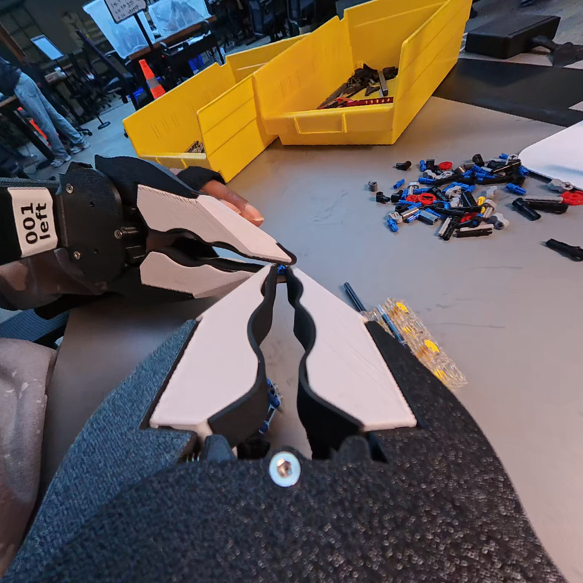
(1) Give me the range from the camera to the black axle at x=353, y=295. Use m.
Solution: It's roughly 0.219 meters from the lens.
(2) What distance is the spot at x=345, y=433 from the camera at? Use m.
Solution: Close to 0.066 meters.
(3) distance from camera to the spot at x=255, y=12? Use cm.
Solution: 346.8 centimeters or so.
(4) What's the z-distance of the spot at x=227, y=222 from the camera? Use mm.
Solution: Depth: 153 millimeters.
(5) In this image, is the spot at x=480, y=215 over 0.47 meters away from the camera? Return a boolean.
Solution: false
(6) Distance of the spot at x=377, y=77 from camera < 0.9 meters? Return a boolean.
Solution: true
